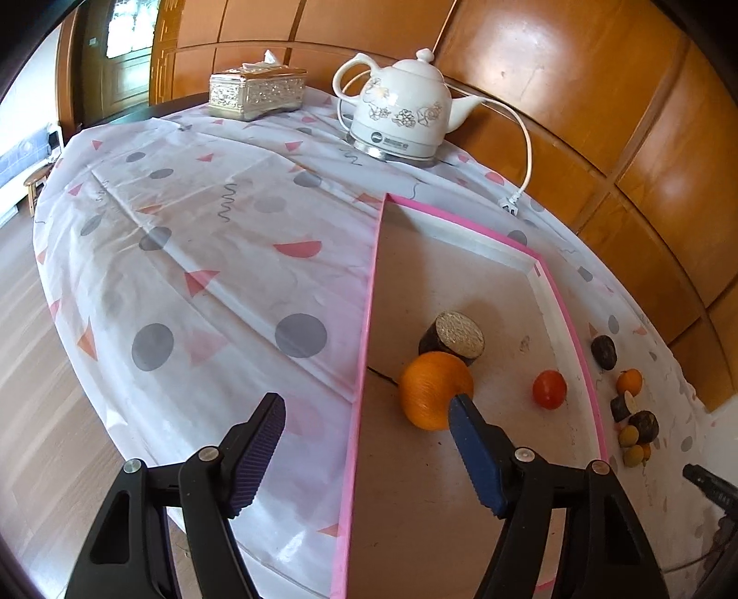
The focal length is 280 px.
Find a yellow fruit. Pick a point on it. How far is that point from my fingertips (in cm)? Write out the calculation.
Where the fingertips would meet: at (366, 395), depth ≈ 13.1 cm
Yellow fruit: at (434, 377), depth ≈ 12.9 cm
Forward = object depth − fingertip depth = 12.9 − 13.1 = -0.2 cm
Right of the fingertips ≈ 3.2 cm
Down from the fingertips ≈ -0.8 cm
Straight-line distance = √(forward² + right² + down²) = √((-0.2)² + 3.2² + (-0.8)²) = 3.3 cm
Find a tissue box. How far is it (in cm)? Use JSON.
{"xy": [247, 92], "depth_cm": 32.8}
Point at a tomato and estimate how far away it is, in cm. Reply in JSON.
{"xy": [549, 385], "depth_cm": 16.6}
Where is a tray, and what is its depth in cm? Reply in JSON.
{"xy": [416, 529], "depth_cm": 11.2}
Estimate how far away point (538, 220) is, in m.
0.41
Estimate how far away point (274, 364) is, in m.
0.15
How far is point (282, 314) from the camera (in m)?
0.17
